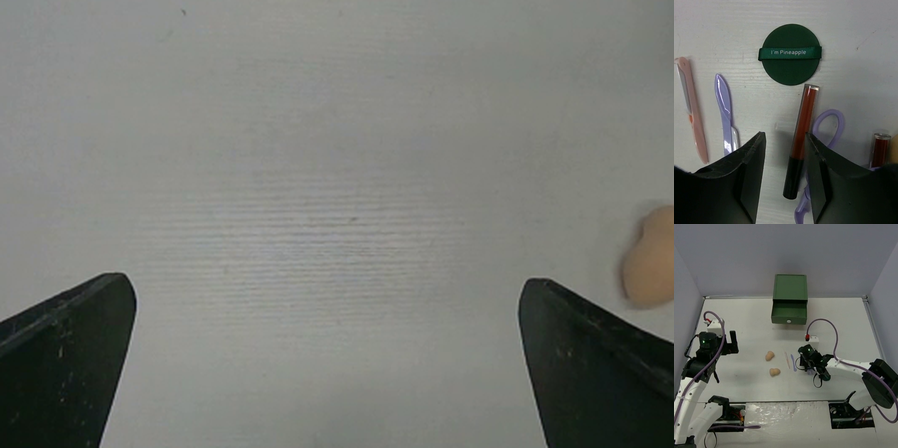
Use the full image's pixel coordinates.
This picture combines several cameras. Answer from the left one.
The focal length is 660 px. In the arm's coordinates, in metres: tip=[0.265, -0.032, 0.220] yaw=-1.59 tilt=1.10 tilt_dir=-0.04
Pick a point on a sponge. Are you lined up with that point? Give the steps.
Sponge: at (668, 253)
Where the gripper would land if lowered vertically: (322, 330)
Offset right in the picture: about 0.176 m
Offset up in the picture: about 0.038 m
Picture right, in the arm's axes = (cos(yaw), sin(yaw)) = (cos(-1.59), sin(-1.59)) = (-0.019, -1.000)
Picture up, in the arm's axes = (-sin(yaw), cos(yaw)) = (1.000, -0.019)
Move = offset right * picture right + offset up * picture up = 0.176 * (-0.019, -1.000) + 0.038 * (1.000, -0.019) = (0.035, -0.177) m
Goal = tip + move = (0.265, -0.032) + (0.035, -0.177) = (0.300, -0.209) m
Length of the move = sqrt(0.035^2 + (-0.177)^2) = 0.180 m
Lined up (within 0.02 m)? 0.180 >= 0.02, so no
